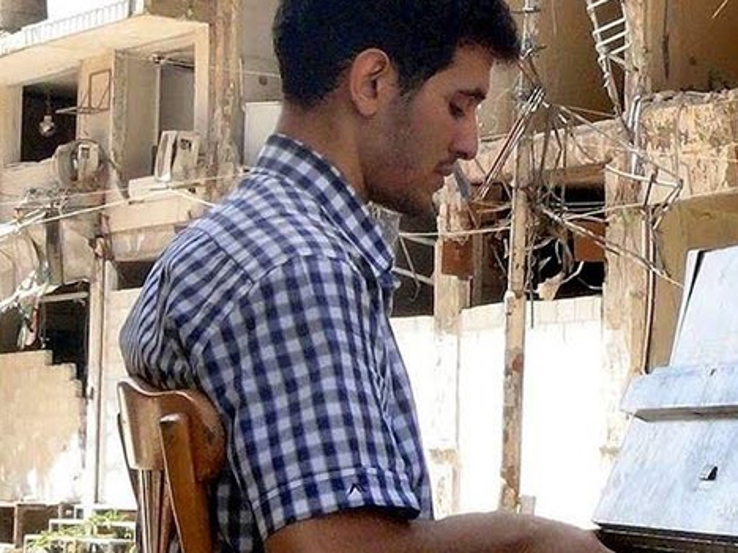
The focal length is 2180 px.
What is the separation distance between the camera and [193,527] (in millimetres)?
2819

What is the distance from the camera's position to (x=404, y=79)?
304 centimetres

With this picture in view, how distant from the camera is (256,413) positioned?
8.96 feet

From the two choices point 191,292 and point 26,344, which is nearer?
point 191,292

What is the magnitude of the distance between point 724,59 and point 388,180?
54.8ft

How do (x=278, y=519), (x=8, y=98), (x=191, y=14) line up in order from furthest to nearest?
(x=8, y=98), (x=191, y=14), (x=278, y=519)

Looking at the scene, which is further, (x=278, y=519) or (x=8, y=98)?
(x=8, y=98)

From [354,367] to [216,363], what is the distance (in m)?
0.18

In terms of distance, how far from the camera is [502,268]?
21.4m

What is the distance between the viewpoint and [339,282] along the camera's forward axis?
9.08ft

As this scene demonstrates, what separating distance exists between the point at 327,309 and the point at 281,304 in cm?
6

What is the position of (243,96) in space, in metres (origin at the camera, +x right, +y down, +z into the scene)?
(-1.42, -2.04, 24.87)

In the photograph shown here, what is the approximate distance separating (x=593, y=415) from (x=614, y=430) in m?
0.48

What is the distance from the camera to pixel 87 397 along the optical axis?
26.9 metres

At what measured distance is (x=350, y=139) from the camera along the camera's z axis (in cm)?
305

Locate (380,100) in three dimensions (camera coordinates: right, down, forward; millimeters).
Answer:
(16, -246, 3039)

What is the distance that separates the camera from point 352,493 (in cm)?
267

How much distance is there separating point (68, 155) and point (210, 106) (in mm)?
2500

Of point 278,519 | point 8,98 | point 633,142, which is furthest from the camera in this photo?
point 8,98

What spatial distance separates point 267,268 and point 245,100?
22.3 metres

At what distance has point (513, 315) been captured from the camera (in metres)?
17.1

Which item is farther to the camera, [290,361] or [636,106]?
[636,106]

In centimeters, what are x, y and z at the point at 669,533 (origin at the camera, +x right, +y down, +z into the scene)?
(59, 50, 425)
